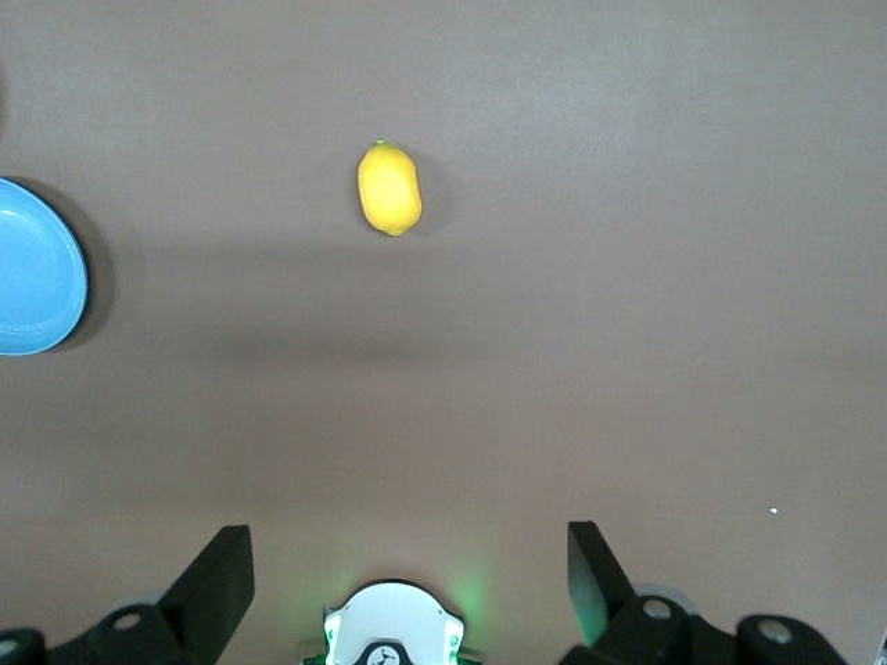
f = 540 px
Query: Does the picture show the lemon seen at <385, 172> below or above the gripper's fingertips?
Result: above
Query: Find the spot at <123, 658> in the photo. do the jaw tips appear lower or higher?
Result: higher
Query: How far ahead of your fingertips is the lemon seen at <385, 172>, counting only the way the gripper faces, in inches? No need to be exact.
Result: about 14 inches
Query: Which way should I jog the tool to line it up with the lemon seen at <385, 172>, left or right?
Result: left
